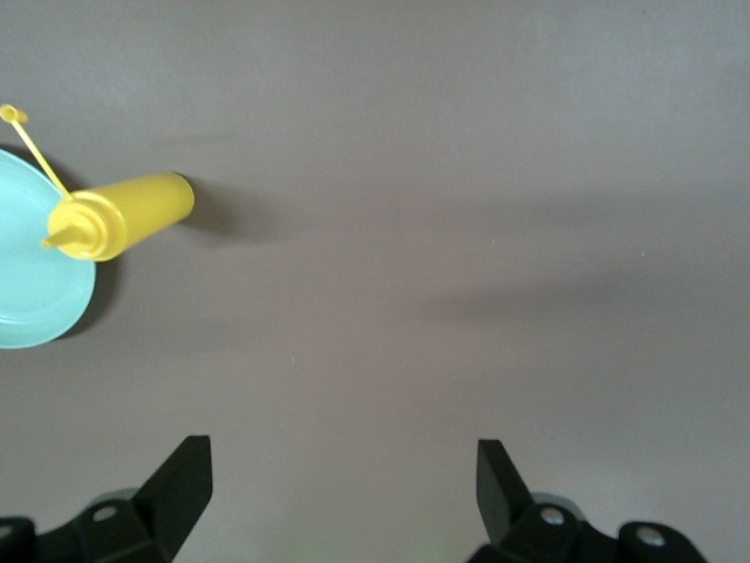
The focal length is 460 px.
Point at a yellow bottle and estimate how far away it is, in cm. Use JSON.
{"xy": [95, 223], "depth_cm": 29.2}
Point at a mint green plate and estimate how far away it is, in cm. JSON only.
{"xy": [45, 284], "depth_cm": 45.0}
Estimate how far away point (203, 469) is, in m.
0.145
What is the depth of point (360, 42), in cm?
39.2
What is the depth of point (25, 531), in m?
0.101
